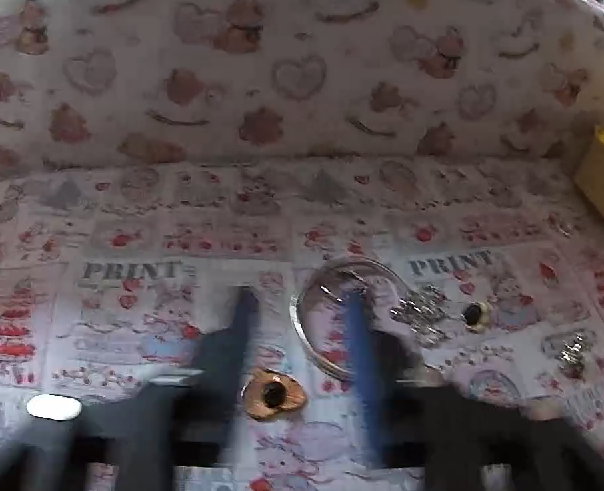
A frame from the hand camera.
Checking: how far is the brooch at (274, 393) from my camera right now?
About 6.3 in.
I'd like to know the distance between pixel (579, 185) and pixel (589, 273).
About 3.4 in.
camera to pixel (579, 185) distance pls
About 10.4 in.
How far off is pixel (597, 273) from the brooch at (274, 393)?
About 8.5 in.
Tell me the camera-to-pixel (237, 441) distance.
About 5.8 in.
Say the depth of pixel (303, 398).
About 6.4 in.
